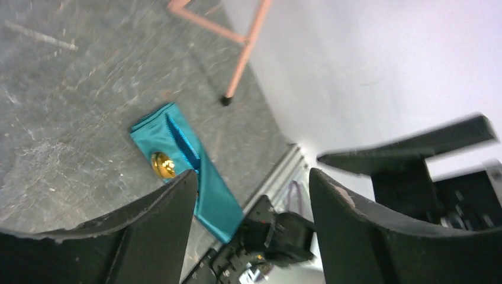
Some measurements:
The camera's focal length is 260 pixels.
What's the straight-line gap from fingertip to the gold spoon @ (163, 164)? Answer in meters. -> 0.277 meters
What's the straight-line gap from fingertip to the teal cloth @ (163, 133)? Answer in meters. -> 0.292 meters
